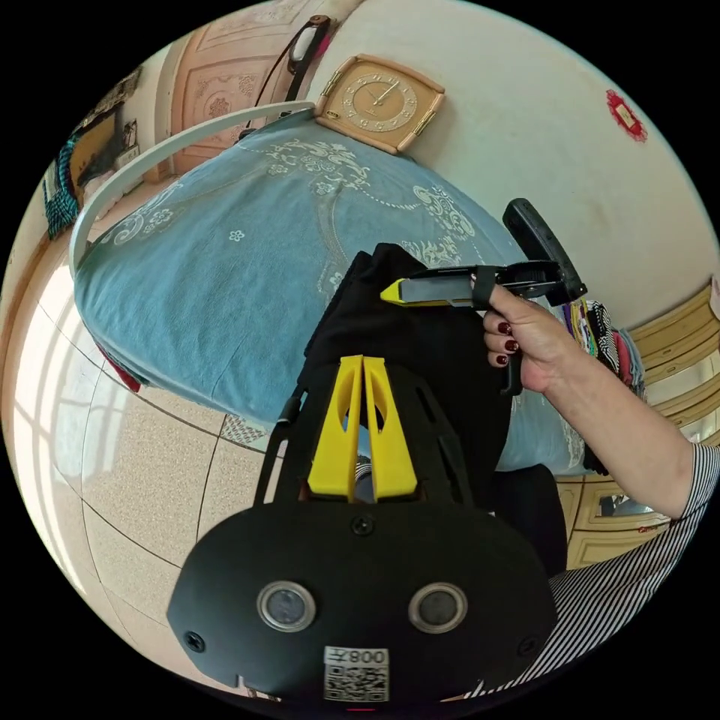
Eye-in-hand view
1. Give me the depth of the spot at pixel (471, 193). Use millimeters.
663 millimeters
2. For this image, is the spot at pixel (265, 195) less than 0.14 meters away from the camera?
No
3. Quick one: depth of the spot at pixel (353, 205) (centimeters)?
35.6 centimeters
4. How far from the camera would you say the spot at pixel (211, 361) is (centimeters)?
19.8 centimeters
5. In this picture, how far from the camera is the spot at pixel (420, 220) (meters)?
0.436 meters
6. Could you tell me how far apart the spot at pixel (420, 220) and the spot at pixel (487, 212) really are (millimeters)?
595 millimeters
